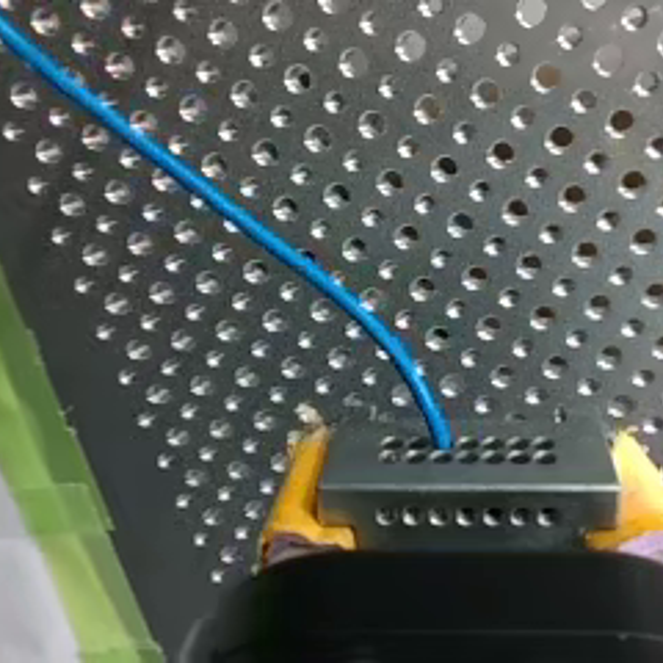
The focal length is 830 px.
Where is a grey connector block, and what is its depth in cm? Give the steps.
Pixel: (517, 490)
Edges: (321, 483), (617, 483)
Span in pixels = 617 − 321 = 296 px
Physical span ≈ 3.9 cm
Distance = focal length × physical span / span in pixels = 830 × 3.9 / 296 = 10.9 cm
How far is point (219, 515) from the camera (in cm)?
36.6
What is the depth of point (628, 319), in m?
0.298
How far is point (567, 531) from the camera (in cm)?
11.0
